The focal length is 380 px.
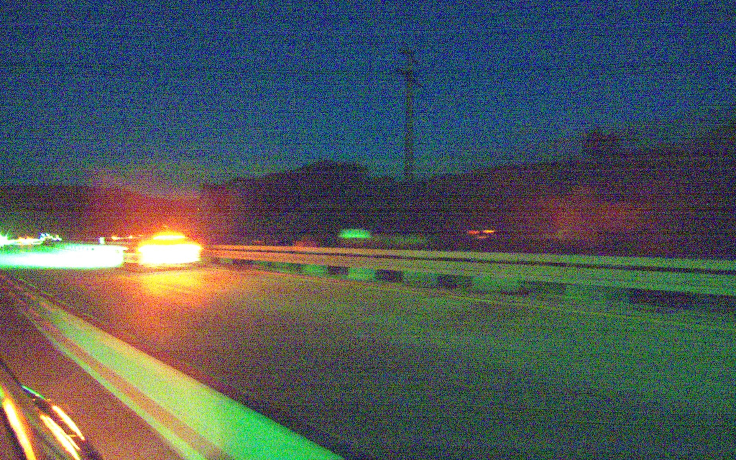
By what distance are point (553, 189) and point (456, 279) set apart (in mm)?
72240

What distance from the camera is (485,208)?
78247 millimetres

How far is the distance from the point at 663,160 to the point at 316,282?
78549 millimetres

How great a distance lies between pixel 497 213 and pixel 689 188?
2879cm

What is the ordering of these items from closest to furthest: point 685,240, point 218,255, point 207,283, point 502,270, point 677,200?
1. point 502,270
2. point 207,283
3. point 218,255
4. point 685,240
5. point 677,200

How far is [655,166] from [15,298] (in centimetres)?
8269

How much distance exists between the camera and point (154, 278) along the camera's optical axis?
40.0ft

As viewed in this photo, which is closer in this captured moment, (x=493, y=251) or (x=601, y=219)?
(x=493, y=251)

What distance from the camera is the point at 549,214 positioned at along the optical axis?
68027mm

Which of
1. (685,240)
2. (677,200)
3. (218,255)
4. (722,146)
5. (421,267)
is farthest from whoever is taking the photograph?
(722,146)

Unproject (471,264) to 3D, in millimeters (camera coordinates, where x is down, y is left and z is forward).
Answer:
(773, -2451, 8583)

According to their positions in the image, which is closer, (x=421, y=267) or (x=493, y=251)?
(x=493, y=251)

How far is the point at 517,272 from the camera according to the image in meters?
7.89

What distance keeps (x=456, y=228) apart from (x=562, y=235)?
1955 centimetres

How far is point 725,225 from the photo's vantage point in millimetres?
48241

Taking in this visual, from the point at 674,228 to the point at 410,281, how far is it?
57.8 metres

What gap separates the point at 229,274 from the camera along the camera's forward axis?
1279 centimetres

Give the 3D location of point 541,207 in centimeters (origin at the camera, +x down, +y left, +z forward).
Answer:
(-381, -3304, 7062)

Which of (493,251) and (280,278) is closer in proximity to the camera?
(493,251)

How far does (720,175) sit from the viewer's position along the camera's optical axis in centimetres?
5784

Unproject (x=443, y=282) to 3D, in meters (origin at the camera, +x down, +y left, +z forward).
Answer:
(1.35, -2.10, 9.93)

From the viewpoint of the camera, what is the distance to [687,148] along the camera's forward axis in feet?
217

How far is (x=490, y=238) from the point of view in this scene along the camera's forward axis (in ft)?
219
